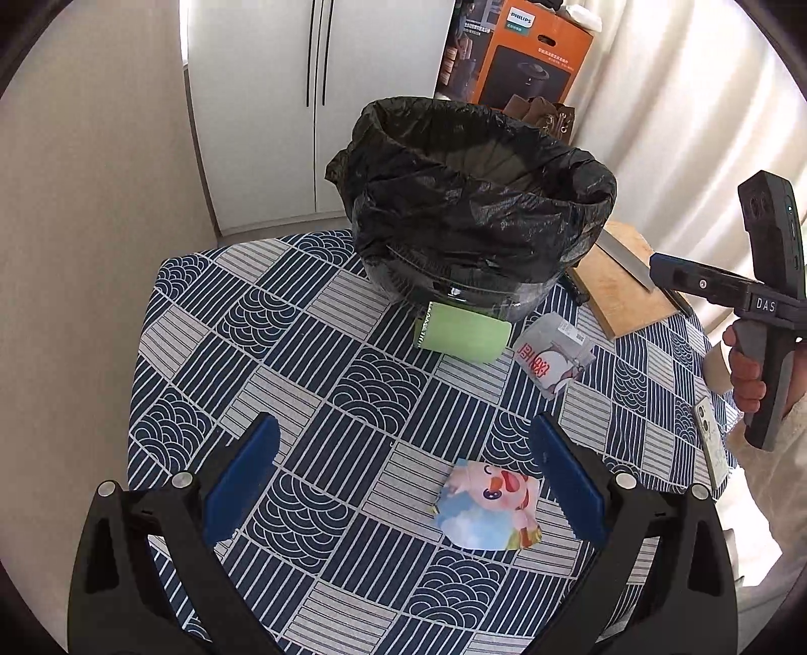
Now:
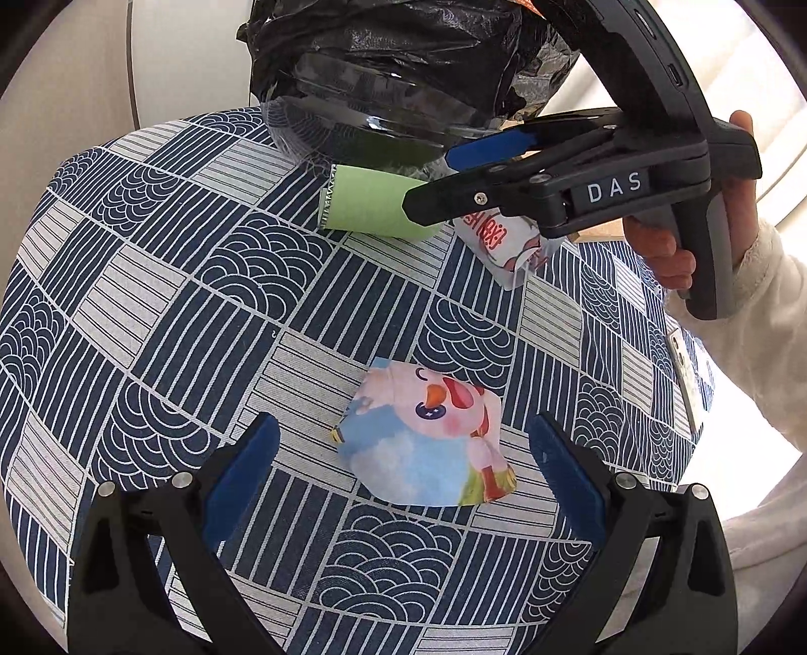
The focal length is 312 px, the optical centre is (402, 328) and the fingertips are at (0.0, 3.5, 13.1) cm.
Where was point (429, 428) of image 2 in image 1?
[490, 504]
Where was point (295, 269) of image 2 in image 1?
[402, 396]
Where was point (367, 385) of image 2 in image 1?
[453, 478]
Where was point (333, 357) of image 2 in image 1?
[430, 458]
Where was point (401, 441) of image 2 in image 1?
[473, 512]
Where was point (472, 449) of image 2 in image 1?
[516, 517]
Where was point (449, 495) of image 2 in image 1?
[499, 542]
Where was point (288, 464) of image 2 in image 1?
[400, 525]
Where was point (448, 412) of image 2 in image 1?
[502, 495]
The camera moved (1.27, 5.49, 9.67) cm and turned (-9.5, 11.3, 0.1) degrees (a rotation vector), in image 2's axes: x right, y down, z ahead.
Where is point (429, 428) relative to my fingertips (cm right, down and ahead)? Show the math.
Same point in image 1: (490, 504)
Lens distortion: too large to triangulate
Estimated depth ≈ 14.6 cm
Right of the camera ≈ 1.3 cm
Down from the camera ≈ 4.9 cm
Offset = (right, down, depth) - fingertips = (1.3, 4.9, 14.6) - (0.0, 3.5, 13.1) = (1.3, 1.4, 1.5) cm
Between the fingers? maybe
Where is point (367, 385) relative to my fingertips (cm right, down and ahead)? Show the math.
Same point in image 1: (453, 478)
Lens distortion: too large to triangulate
Estimated depth ≈ 16.6 cm
Right of the camera = (x - centre x) × depth / focal length = (367 - 402) × 16.6 / 312 = -1.9 cm
Down from the camera = (y - centre y) × depth / focal length = (385 - 328) × 16.6 / 312 = 3.0 cm
Offset = (right, down, depth) - fingertips = (-1.9, 3.0, 16.6) - (0.0, 3.5, 13.1) = (-1.9, -0.5, 3.5) cm
Between the fingers? no
